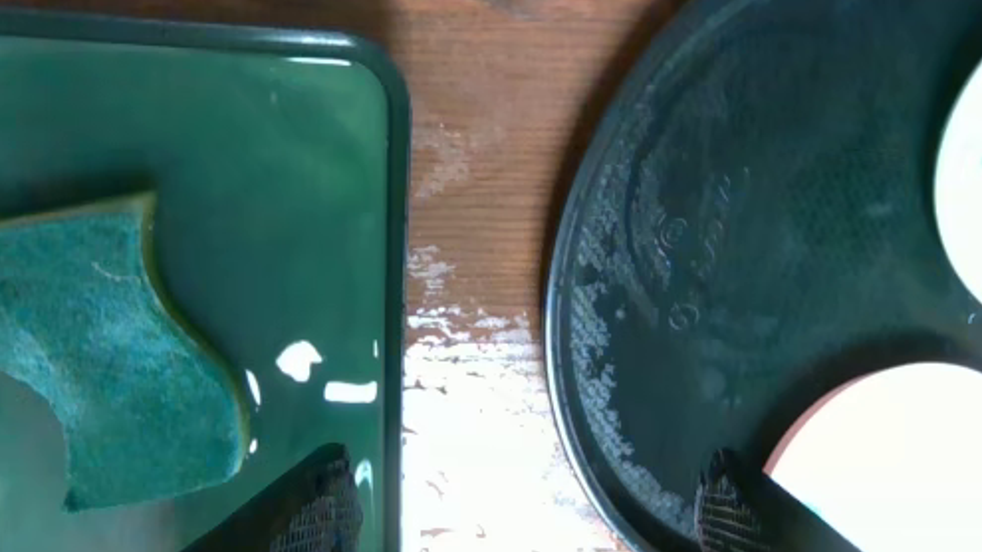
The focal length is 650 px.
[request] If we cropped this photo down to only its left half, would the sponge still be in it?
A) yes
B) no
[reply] A
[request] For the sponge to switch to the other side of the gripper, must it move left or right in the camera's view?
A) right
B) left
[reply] A
